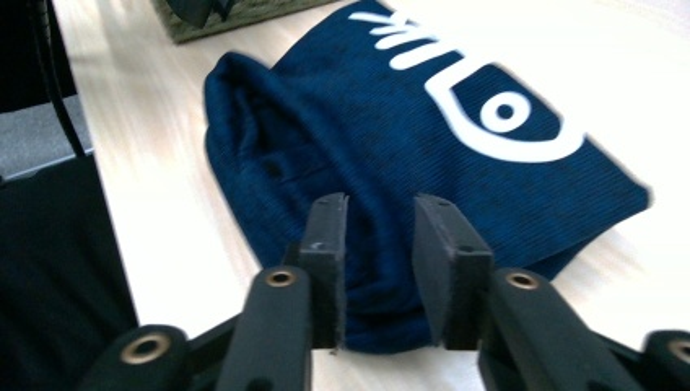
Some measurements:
Let me know the depth of the spot at pixel <64, 189>. -> Maybe 312 millimeters.
At what distance from the camera does the spot at pixel <453, 266> appear? -> Its depth is about 72 millimeters.
For the spot at pixel <135, 121> and the spot at pixel <425, 201>, how much farther from the camera is the first? -> Estimated 160 millimeters.
Need depth of the spot at pixel <383, 173> from the camera. -> Depth: 172 millimeters.
which one is more distant the spot at pixel <238, 199> or the spot at pixel <601, 92> -> Farther: the spot at pixel <601, 92>
how far apart the spot at pixel <64, 189> and the spot at pixel <425, 201> -> That's roughly 344 millimeters.
Give the 3D distance separating the spot at pixel <238, 199> and the spot at pixel <453, 266>. -> Around 128 millimeters.
